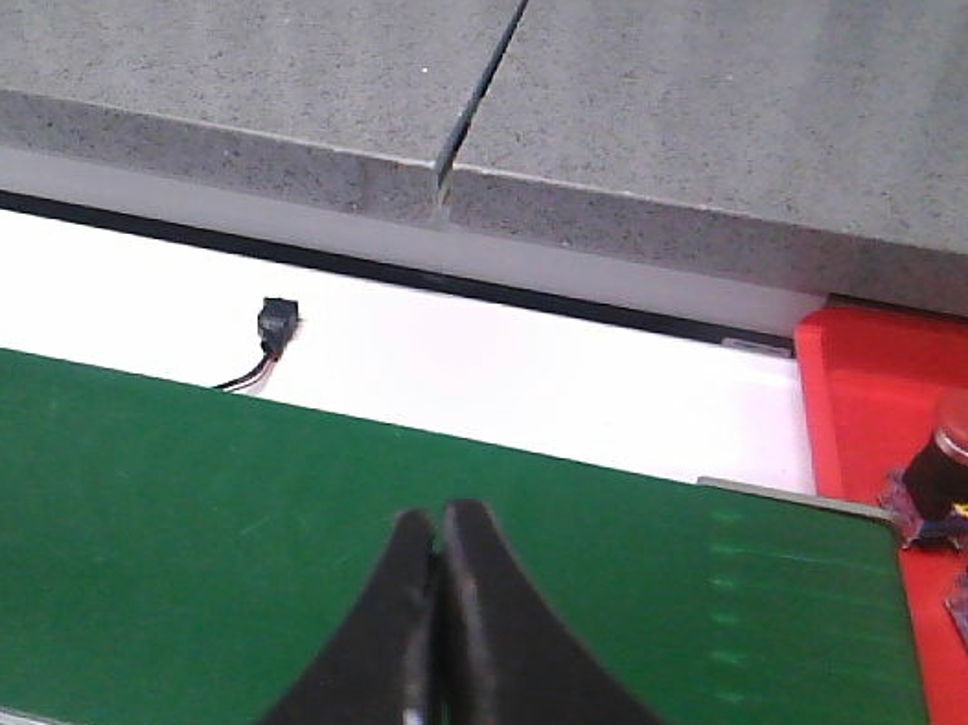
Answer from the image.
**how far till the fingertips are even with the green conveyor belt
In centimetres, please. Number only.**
18.1

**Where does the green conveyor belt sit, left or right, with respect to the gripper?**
left

